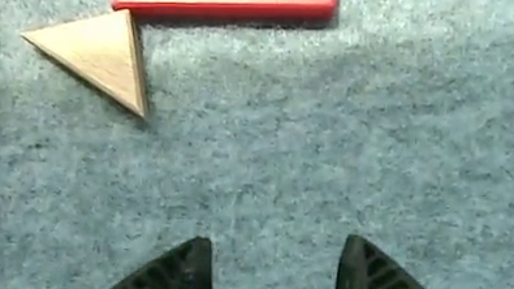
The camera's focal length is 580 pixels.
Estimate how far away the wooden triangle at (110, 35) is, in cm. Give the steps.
Real span ≈ 2.4 cm
Edge pixels: (82, 77), (127, 10)
Span in pixels = √((127 - 82)² + (77 - 10)²) = 81 px
Distance = focal length · real span / span in pixels = 580 · 2.4 / 81 = 17.2 cm
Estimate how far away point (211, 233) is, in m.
0.174
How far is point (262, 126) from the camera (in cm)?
17.8
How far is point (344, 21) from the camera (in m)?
0.183
